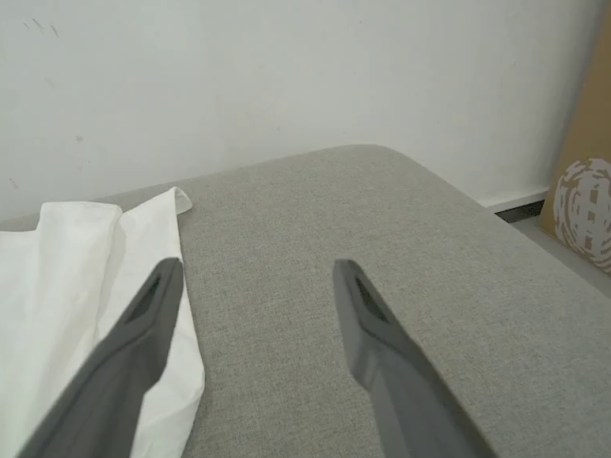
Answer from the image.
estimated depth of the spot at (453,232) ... 14.7 in
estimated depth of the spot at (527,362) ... 10.3 in
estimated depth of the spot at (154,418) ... 8.7 in
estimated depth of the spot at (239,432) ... 8.9 in
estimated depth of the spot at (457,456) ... 2.5 in
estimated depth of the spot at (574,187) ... 31.9 in
